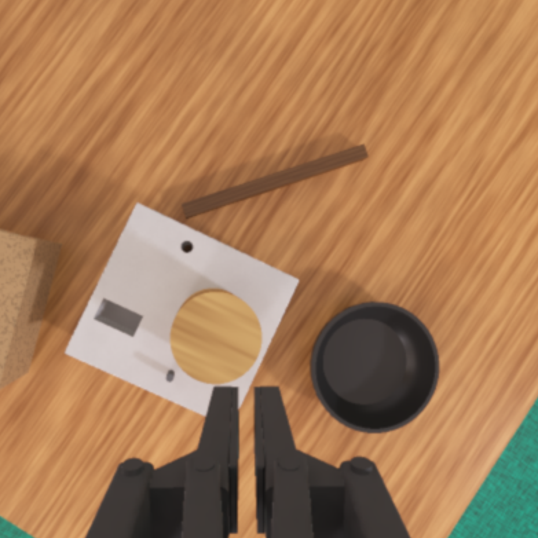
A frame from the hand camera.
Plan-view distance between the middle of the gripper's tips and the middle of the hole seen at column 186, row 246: 59 millimetres
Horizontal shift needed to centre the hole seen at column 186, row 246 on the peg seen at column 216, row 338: 47 millimetres
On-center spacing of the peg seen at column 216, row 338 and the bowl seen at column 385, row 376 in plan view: 107 millimetres
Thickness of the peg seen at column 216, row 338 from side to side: 42 millimetres
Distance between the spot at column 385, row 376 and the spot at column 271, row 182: 150 millimetres
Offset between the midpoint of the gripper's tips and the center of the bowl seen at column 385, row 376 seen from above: 99 millimetres
